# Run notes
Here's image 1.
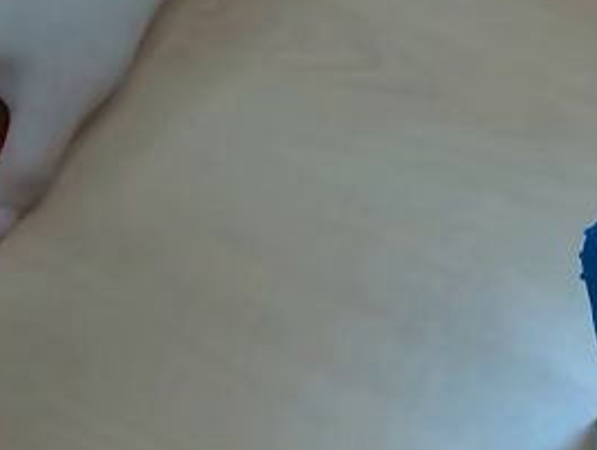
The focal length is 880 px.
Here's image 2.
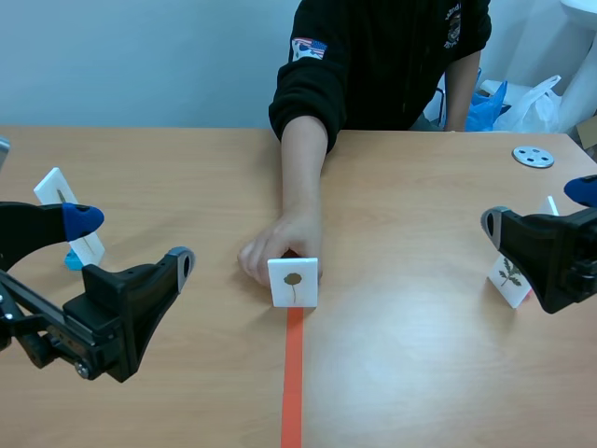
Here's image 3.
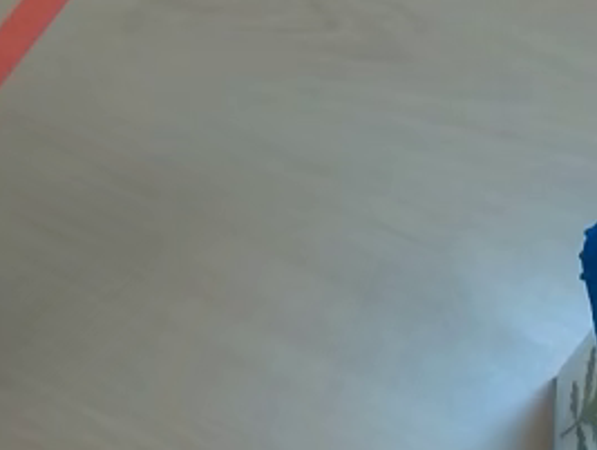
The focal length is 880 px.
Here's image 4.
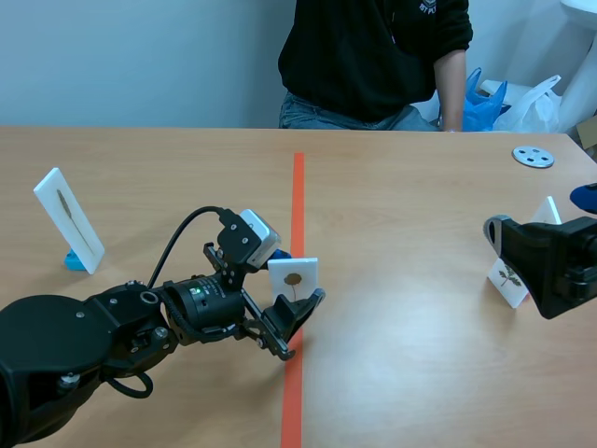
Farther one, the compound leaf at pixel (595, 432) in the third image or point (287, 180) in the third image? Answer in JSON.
{"answer": "point (287, 180) in the third image"}
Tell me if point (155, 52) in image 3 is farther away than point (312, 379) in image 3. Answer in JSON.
{"answer": true}
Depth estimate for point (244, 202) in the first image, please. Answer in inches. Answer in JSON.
{"answer_in": 14.7}
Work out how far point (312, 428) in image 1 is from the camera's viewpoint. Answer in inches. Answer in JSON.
{"answer_in": 12.7}
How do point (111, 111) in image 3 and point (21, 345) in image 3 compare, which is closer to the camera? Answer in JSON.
{"answer": "point (21, 345) in image 3"}
